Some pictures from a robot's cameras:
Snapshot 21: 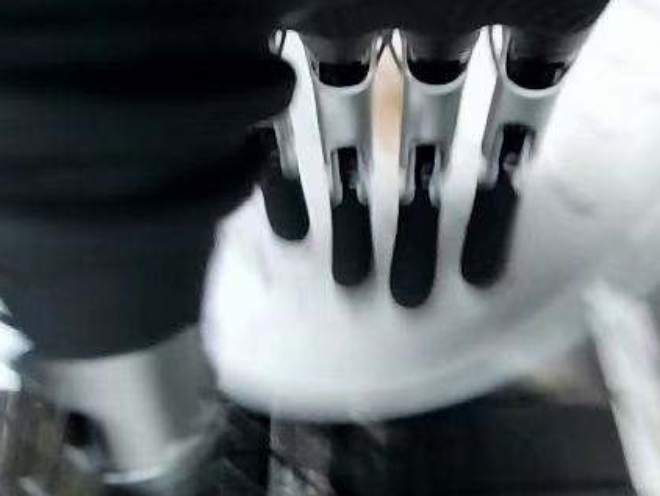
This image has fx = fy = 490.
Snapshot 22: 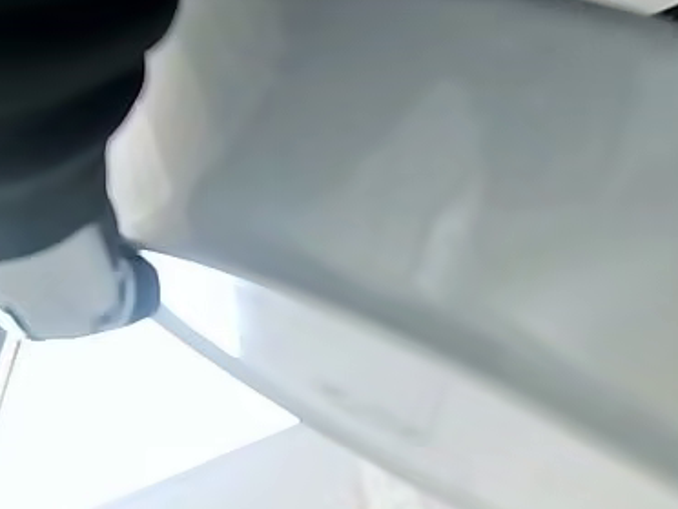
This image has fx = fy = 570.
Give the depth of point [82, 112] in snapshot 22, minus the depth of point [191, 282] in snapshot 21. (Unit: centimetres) -3.8
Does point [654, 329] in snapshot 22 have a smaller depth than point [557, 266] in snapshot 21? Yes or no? Yes.
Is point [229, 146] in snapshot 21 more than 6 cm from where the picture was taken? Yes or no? Yes.
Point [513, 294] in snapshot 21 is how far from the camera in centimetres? 19.9
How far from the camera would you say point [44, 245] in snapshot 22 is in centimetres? 7.6
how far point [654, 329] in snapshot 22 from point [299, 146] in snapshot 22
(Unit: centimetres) 5.1
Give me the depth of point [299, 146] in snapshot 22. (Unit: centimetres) 8.1
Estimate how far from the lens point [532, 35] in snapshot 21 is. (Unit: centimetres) 9.5
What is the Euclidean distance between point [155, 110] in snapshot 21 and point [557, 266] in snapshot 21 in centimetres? 17.1
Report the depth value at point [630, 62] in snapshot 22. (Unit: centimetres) 7.1
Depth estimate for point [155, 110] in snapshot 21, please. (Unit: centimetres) 6.6
